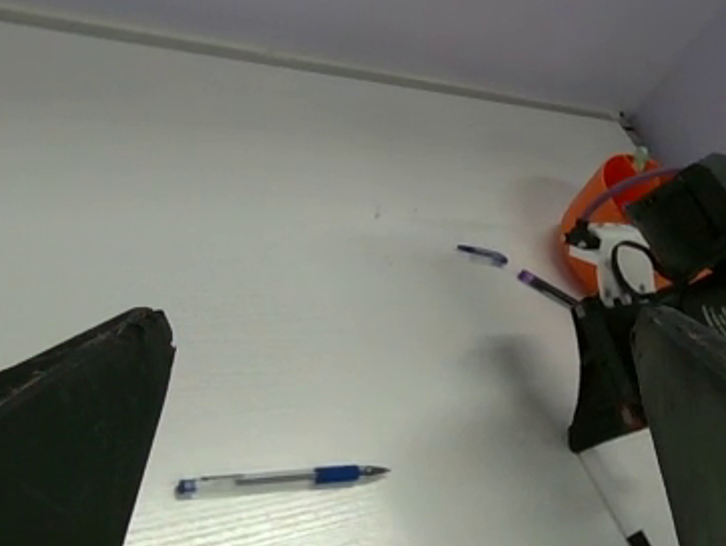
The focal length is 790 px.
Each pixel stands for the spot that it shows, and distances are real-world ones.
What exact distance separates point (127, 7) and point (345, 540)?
1.642ft

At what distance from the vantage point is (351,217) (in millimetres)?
668

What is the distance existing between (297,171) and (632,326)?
1.006 feet

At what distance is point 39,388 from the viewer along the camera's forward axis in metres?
0.107

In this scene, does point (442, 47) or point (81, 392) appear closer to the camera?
point (81, 392)

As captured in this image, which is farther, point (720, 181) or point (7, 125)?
point (7, 125)

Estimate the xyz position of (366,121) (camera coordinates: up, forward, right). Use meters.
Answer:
(0.149, 0.768, 0.004)

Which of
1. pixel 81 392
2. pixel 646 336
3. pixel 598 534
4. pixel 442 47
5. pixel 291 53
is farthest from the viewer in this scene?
pixel 442 47

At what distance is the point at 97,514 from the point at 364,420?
42.6 cm

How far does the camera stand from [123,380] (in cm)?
13.3

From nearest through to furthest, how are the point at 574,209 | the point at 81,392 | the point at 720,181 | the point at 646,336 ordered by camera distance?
the point at 81,392 < the point at 646,336 < the point at 720,181 < the point at 574,209

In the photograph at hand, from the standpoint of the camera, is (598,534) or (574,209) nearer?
(598,534)

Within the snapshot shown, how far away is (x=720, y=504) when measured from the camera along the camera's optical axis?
0.349 feet

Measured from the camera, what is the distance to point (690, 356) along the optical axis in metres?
0.117

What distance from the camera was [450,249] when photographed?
698 millimetres

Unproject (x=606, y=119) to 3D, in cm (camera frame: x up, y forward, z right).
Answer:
(20.9, 103.4, 33.2)

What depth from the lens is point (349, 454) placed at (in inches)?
20.50

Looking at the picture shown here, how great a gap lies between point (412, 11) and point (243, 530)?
559mm

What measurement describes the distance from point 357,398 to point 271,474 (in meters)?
0.089

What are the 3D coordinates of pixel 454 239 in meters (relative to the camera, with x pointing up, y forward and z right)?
(0.030, 0.708, 0.084)

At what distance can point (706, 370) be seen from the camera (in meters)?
0.110

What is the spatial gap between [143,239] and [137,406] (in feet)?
1.440

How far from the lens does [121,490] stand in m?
0.133
